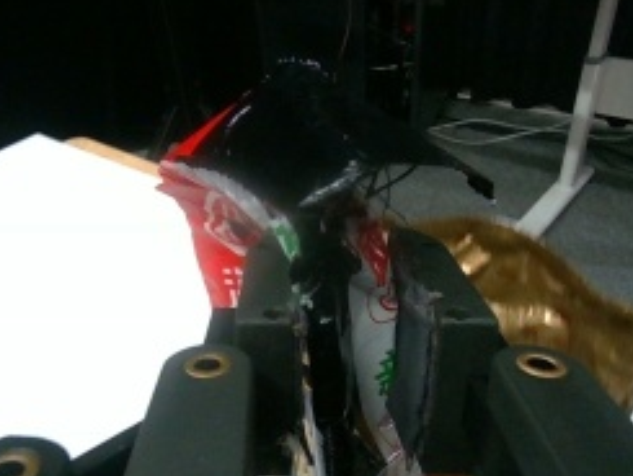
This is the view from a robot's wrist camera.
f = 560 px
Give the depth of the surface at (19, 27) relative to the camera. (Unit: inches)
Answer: 50.7 in
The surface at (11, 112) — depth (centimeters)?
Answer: 132.0 cm
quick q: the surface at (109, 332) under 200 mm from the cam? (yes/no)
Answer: no
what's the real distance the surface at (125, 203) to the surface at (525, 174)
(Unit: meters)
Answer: 1.511 m
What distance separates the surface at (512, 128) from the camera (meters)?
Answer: 2.057 m
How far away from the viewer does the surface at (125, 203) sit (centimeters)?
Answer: 56.4 cm
